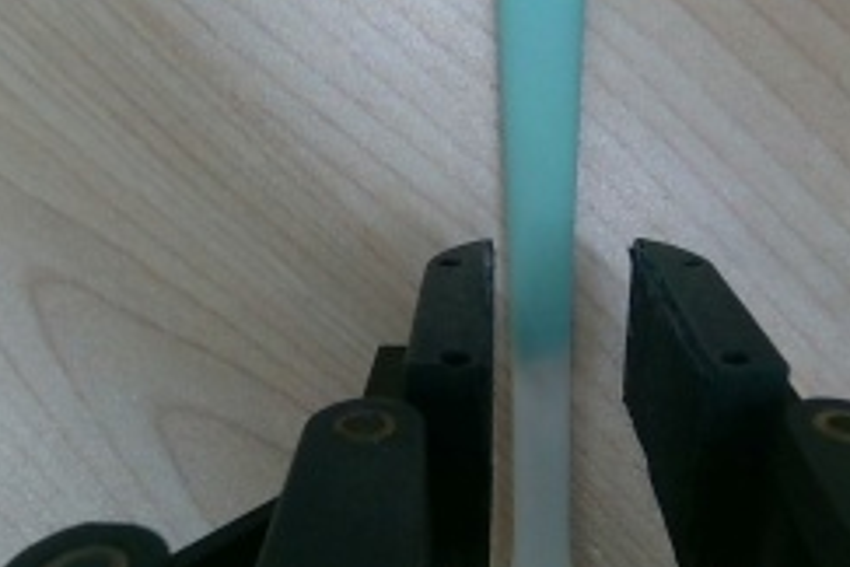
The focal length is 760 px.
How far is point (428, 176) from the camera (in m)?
0.12
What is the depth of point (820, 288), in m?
0.12
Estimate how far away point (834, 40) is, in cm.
12.4
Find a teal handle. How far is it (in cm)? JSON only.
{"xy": [543, 250], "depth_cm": 11.7}
